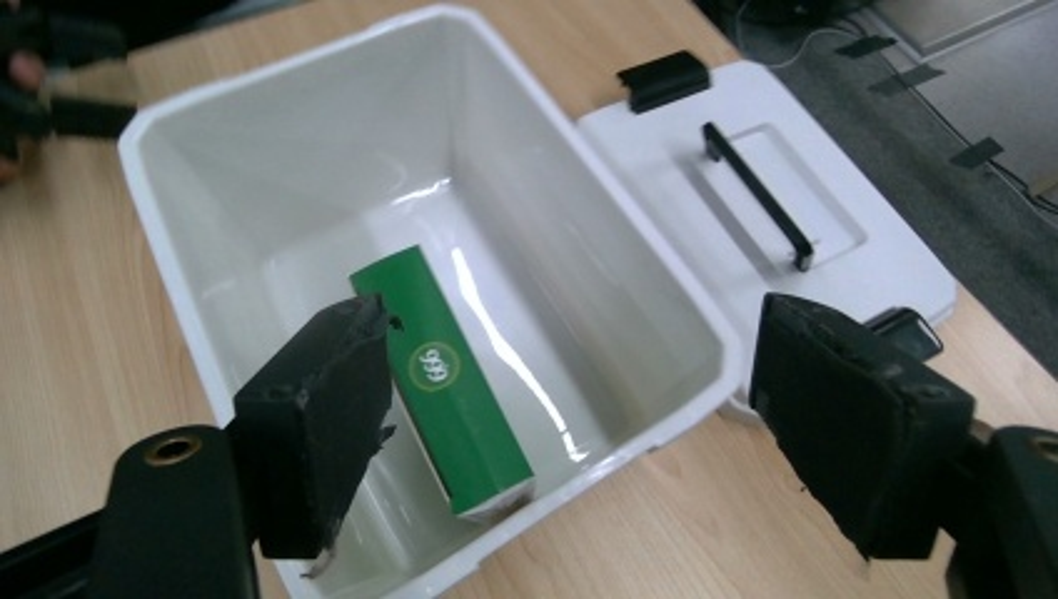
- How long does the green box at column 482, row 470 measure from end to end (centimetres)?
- I'd say 9.4 cm.
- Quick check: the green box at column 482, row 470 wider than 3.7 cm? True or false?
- false
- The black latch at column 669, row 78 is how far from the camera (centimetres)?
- 38.7 cm, roughly.
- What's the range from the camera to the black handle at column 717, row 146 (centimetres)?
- Around 33.5 cm.
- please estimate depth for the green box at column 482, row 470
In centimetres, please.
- Roughly 16.4 cm.
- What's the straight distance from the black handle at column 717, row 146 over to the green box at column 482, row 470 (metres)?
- I'd say 0.261 m.
